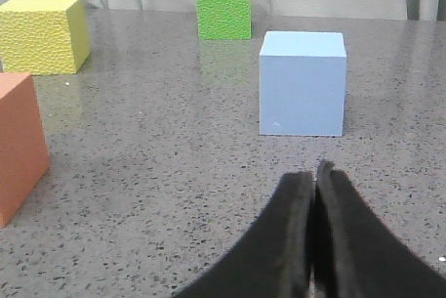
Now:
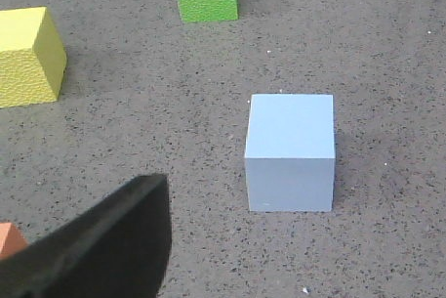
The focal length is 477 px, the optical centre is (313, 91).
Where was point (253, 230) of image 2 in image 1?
[263, 145]
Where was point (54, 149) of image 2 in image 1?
[68, 98]
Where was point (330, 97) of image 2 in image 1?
[340, 33]
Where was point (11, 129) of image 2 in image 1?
hidden
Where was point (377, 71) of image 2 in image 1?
[382, 66]
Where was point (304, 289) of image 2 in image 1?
hidden
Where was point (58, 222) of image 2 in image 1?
[64, 137]
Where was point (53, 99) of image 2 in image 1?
[72, 71]
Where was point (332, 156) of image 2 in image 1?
[344, 56]
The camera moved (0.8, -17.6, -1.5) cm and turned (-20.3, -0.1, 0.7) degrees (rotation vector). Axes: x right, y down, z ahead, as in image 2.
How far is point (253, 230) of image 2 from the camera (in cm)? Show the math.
Match in image 1: (263, 145)
Lens distortion: small
Without the rotation = (263, 145) rotated by (20.3, 0.1, -0.7) degrees = (262, -26)
Parallax in y = -26 − 230 = -256 px
Pixels from centre = -26 − 91 = -117 px
Depth = (focal length × move down − pixels from centre × move ahead) / parallax = (477 × (-17.6) − (-117) × (-1.5)) / (-256) = (-8395.2 − 175.5) / (-256) = -8570.7 / (-256) = 33.5 cm
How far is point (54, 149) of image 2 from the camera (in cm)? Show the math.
Match in image 1: (68, 98)
Lens distortion: small
Without the rotation = (68, 98) rotated by (20.3, 0.1, -0.7) degrees = (54, -74)
Parallax in y = -74 − 149 = -223 px
Pixels from centre = -74 − 91 = -165 px
Depth = (focal length × move down − pixels from centre × move ahead) / parallax = (477 × (-17.6) − (-165) × (-1.5)) / (-223) = (-8395.2 − 247.5) / (-223) = -8642.7 / (-223) = 38.8 cm
